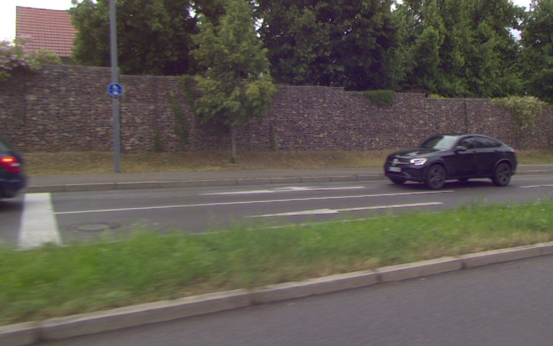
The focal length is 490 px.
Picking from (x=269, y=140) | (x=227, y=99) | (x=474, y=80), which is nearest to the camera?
(x=227, y=99)

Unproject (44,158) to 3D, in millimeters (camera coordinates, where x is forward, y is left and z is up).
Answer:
(10051, 4452, 284)

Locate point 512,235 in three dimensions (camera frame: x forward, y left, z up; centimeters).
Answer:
(638, -318, -81)

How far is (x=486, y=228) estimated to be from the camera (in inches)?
268

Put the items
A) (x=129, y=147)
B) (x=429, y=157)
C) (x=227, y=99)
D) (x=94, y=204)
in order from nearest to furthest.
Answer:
(x=94, y=204)
(x=429, y=157)
(x=227, y=99)
(x=129, y=147)

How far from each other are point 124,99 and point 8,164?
9.60m

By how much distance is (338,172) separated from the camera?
15968 millimetres

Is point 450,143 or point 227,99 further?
point 227,99

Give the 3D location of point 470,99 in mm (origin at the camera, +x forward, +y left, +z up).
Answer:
(26583, -10973, 3981)

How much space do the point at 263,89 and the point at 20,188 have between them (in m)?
9.81

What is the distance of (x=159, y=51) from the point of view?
22.8 m

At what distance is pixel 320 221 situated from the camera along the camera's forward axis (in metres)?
7.13

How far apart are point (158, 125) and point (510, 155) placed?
42.2 ft

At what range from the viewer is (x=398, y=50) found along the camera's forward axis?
1039 inches

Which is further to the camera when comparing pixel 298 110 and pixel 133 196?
pixel 298 110

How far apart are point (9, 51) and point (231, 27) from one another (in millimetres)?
7274

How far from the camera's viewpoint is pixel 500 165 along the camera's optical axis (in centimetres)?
1506

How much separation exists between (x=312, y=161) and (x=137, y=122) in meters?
7.06

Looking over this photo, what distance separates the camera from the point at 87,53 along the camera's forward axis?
74.6ft

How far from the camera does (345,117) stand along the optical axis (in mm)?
23206

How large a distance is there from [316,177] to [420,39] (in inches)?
624

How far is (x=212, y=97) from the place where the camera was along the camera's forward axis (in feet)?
60.4

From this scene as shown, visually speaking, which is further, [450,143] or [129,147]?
[129,147]
